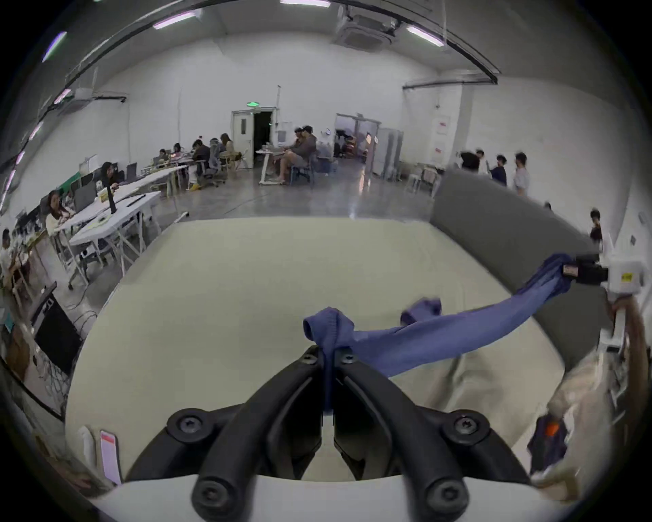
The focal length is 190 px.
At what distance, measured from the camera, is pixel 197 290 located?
625 millimetres

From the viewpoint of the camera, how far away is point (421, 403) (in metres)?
0.361

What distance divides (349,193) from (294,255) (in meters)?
3.460

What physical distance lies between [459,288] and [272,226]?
105.2 cm

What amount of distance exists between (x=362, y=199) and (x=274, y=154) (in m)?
2.082

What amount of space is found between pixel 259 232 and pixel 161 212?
9.522ft

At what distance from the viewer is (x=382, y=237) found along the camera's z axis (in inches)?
43.71

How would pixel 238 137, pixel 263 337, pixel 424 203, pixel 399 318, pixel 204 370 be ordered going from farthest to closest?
pixel 238 137 > pixel 424 203 > pixel 399 318 > pixel 263 337 > pixel 204 370

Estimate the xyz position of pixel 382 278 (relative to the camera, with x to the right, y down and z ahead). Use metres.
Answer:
(0.235, 0.069, 0.788)

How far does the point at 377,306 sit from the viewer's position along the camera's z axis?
0.651m

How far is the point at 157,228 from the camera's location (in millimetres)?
1536

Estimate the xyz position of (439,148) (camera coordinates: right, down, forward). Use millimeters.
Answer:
(4545, -4531, 6033)

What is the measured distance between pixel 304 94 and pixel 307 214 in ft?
17.265

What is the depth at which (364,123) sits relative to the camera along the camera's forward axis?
19.779 feet

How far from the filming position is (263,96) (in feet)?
14.769

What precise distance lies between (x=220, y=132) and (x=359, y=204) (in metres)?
5.438

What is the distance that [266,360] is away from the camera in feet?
1.480

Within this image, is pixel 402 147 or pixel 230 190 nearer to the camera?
pixel 230 190

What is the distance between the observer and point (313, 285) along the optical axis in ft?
2.361

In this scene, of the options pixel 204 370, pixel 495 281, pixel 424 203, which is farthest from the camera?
pixel 424 203

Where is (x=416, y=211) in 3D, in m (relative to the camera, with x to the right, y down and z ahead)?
(1.801, -0.993, 3.515)

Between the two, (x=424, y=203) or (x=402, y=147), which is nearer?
(x=424, y=203)
